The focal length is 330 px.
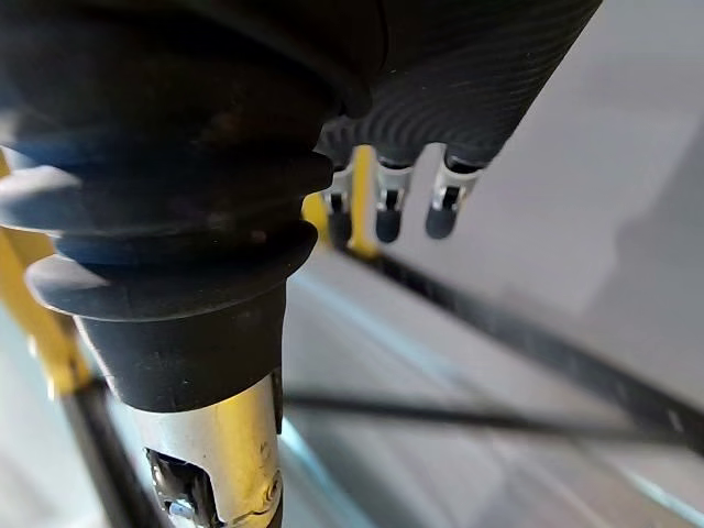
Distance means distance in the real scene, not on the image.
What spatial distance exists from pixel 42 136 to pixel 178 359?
0.151ft

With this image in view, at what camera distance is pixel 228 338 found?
7.3 cm

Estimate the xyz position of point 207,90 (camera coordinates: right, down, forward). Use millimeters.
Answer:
(-18, -24, 44)

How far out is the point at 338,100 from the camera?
6.0cm

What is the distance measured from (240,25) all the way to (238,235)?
0.03 metres

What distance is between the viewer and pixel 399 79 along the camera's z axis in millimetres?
68

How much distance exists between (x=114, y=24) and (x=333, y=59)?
28mm

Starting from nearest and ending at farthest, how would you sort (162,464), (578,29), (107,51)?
(107,51)
(578,29)
(162,464)

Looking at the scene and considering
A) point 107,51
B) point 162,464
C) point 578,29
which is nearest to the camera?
point 107,51

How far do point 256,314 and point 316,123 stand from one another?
0.04 meters

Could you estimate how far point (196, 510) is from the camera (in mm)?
93

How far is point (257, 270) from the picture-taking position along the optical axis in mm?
63

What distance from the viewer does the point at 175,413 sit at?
0.08m

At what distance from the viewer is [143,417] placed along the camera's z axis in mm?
81

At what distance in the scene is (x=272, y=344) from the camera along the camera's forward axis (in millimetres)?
82

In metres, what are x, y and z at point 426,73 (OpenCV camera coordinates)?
(0.016, -0.041, 0.066)

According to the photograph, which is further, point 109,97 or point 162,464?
point 162,464

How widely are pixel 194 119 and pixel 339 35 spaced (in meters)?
0.03

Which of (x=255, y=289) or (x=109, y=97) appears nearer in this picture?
(x=109, y=97)

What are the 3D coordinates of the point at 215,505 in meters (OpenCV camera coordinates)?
(-0.037, 0.065, 0.094)

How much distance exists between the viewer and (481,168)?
0.13 metres

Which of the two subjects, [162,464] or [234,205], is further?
[162,464]
